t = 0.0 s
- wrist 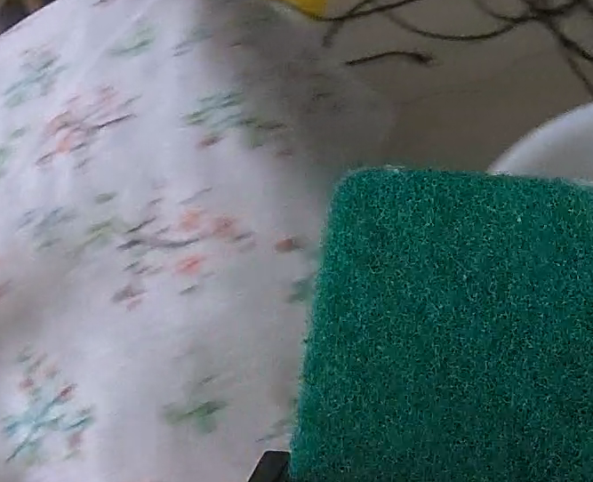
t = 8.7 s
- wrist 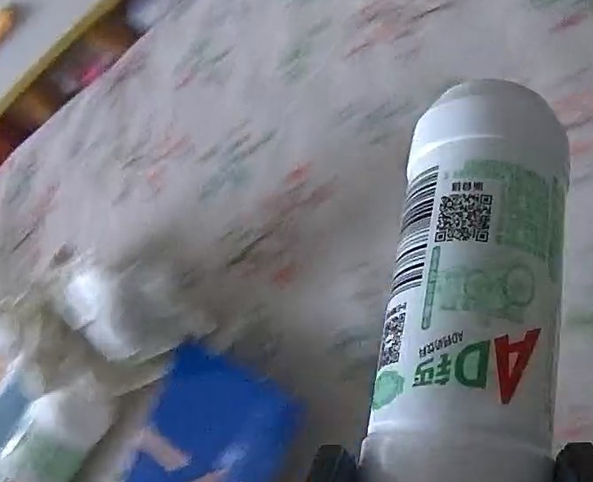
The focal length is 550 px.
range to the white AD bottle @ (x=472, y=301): 11 cm
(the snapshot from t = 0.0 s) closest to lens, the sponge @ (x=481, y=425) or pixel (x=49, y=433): the sponge @ (x=481, y=425)
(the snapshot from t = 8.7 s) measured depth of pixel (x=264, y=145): 29 cm
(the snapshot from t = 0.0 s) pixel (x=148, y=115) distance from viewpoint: 29 cm
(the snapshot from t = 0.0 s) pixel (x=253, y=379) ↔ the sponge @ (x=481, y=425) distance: 14 cm
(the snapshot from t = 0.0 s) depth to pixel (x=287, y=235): 23 cm
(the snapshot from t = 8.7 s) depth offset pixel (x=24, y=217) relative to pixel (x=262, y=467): 24 cm
